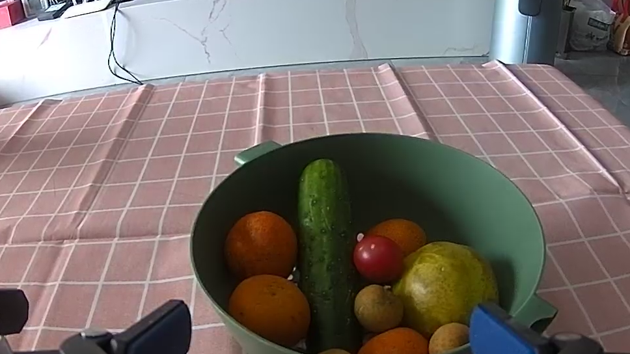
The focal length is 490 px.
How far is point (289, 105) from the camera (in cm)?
58.2
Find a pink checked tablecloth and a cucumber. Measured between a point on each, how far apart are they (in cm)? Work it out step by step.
Pink checked tablecloth: pixel (80, 194), depth ≈ 44.0 cm
Cucumber: pixel (324, 248), depth ≈ 28.7 cm
Gap across the image ≈ 24.7 cm
Depth gap = 44.0 - 28.7 = 15.3 cm
Total distance = √(gap across the image² + depth gap²) = √(24.7² + 15.3²) = 29.1 cm
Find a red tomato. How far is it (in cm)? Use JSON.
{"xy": [377, 258], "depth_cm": 27.7}
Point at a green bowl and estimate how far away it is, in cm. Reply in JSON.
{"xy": [526, 217], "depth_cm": 27.4}
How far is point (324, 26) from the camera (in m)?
1.763
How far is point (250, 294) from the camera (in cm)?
25.1
